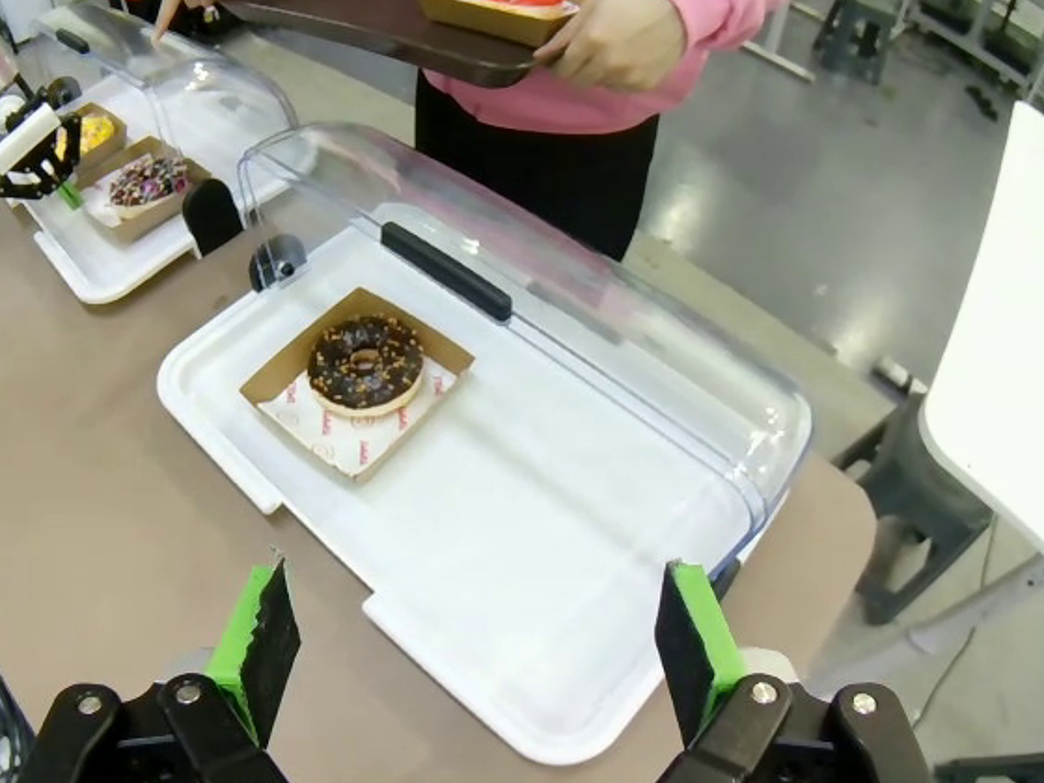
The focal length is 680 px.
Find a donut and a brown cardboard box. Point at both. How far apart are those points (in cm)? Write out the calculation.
Donut: at (368, 358), depth ≈ 53.7 cm
Brown cardboard box: at (276, 377), depth ≈ 53.5 cm
Difference across the image ≈ 7.7 cm
Depth difference = 53.7 - 53.5 = 0.2 cm
Distance = √(difference across the image² + depth difference²) = √(7.7² + 0.2²) = 7.7 cm
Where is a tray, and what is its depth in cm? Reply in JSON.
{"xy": [541, 644], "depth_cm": 43.1}
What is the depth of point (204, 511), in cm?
49.2
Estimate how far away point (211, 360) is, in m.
0.552
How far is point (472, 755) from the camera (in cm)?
39.6
